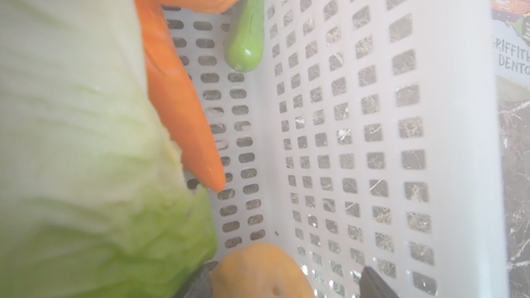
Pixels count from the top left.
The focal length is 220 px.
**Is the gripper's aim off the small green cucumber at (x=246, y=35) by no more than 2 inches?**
no

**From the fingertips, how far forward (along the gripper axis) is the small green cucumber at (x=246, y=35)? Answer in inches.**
~3.2 inches

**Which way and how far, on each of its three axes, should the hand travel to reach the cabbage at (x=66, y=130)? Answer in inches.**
2.0 inches to the left / 2.7 inches up / 0.5 inches back

